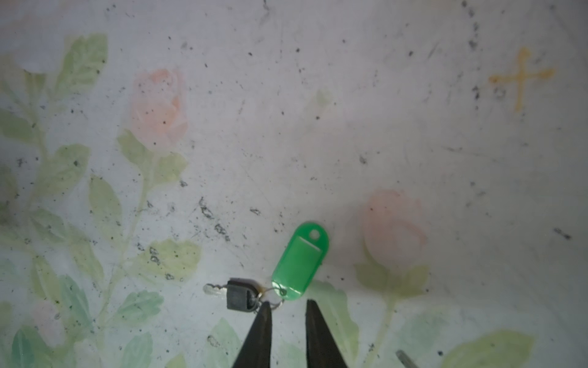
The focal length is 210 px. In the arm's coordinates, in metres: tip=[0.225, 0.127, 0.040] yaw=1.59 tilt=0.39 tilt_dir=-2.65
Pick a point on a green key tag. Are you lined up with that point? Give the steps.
Green key tag: pixel (307, 248)
Where the gripper would land: (299, 275)
Error right in the image ≈ 0.005 m
Error up in the image ≈ 0.016 m
Image right, in the arm's axes = (cos(yaw), sin(yaw)) = (cos(1.59), sin(1.59)) = (-0.019, 1.000)
Image up, in the arm's axes = (-sin(yaw), cos(yaw)) = (-1.000, -0.019)
Move = error right × image right + error up × image up = 0.005 × (-0.019, 1.000) + 0.016 × (-1.000, -0.019) = (-0.016, 0.005) m
Goal = tip + move = (0.225, 0.127) + (-0.016, 0.005) = (0.209, 0.132) m
Length of the move = √((-0.016)² + 0.005²) = 0.017 m
Lined up (within 0.02 m)? 0.017 < 0.02, so yes
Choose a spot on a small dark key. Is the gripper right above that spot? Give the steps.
Small dark key: pixel (242, 292)
Where the gripper would land: (299, 275)
Error right in the image ≈ -0.036 m
Error up in the image ≈ -0.012 m
Image right, in the arm's axes = (cos(yaw), sin(yaw)) = (cos(1.59), sin(1.59)) = (-0.019, 1.000)
Image up, in the arm's axes = (-sin(yaw), cos(yaw)) = (-1.000, -0.019)
Move = error right × image right + error up × image up = -0.036 × (-0.019, 1.000) + (-0.012) × (-1.000, -0.019) = (0.013, -0.036) m
Goal = tip + move = (0.225, 0.127) + (0.013, -0.036) = (0.238, 0.091) m
Length of the move = √(0.013² + (-0.036)²) = 0.038 m
Lined up (within 0.02 m)? 0.038 ≥ 0.02, so no
